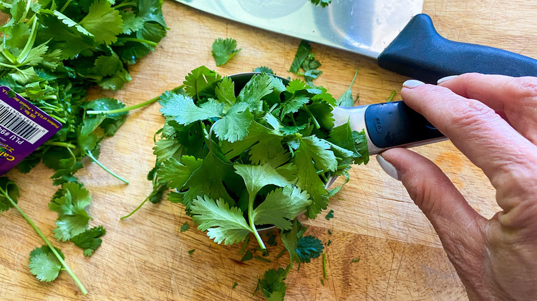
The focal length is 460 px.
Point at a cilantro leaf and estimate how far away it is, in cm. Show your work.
Location: (310, 170)
Edge pixels: (312, 136), (314, 217)
Apparent size = √((314 - 312)² + (217 - 136)²) = 81 px
True size ≈ 4.0 cm
Distance from the camera = focal length × true size / apparent size = 460 × 4.0 / 81 = 22.7 cm
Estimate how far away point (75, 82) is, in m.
0.312
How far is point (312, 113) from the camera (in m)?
0.240
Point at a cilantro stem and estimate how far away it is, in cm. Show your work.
Location: (132, 106)
Edge pixels: (86, 113), (184, 86)
Apparent size = √((184 - 86)² + (113 - 86)²) = 102 px
True size ≈ 6.8 cm
Distance from the camera = focal length × true size / apparent size = 460 × 6.8 / 102 = 30.7 cm
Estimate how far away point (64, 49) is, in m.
0.292
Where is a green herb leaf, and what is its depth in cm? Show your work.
Location: (219, 220)
Edge pixels: (192, 203), (246, 236)
Apparent size = √((246 - 192)² + (236 - 203)²) = 63 px
True size ≈ 3.1 cm
Distance from the camera = focal length × true size / apparent size = 460 × 3.1 / 63 = 22.6 cm
